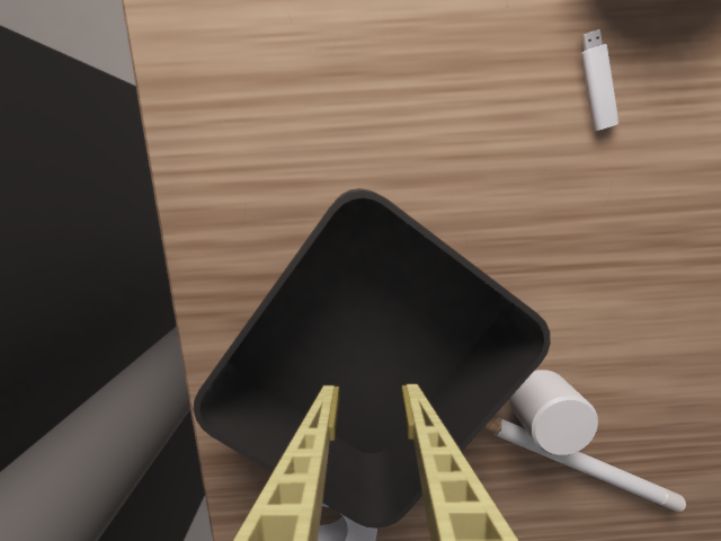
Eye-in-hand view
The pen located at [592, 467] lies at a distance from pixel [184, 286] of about 9.6 in.
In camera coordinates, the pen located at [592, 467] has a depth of 8.7 in.
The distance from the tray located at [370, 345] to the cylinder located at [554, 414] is 3.8 in.
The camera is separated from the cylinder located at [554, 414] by 7.5 in.
